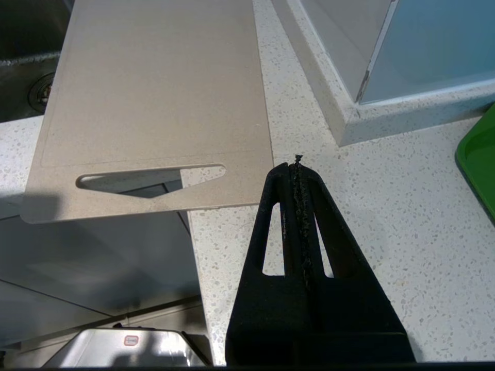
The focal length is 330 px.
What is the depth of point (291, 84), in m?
0.395
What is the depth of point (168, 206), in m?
0.319
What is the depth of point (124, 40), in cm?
42.5
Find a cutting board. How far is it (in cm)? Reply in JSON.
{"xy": [155, 108], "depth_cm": 37.4}
